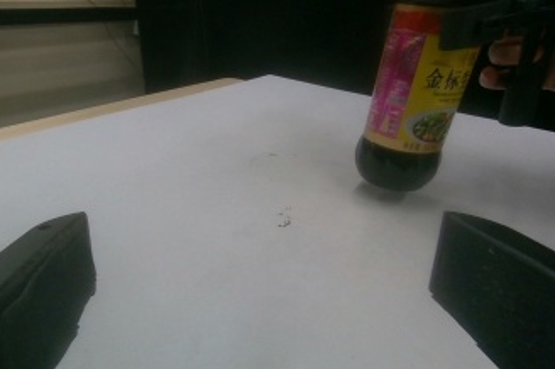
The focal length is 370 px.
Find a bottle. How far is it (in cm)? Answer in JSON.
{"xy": [425, 71], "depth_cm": 24.8}
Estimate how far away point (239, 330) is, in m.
0.193
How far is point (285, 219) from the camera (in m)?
0.287
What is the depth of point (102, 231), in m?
0.264
